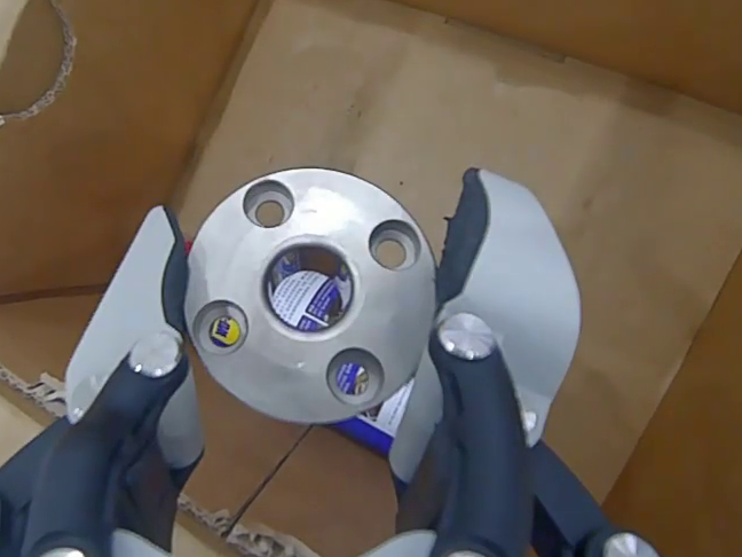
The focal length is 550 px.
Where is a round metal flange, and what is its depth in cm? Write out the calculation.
Pixel: (321, 242)
Edges: (310, 169), (310, 423)
Size in the image = 423 − 169 = 254 px
Real size ≈ 5.4 cm
Depth = focal length × real size ÷ size in the image = 550 × 5.4 ÷ 254 = 11.7 cm
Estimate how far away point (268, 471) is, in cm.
20.6
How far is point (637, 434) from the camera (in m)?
0.260
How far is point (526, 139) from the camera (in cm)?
28.4
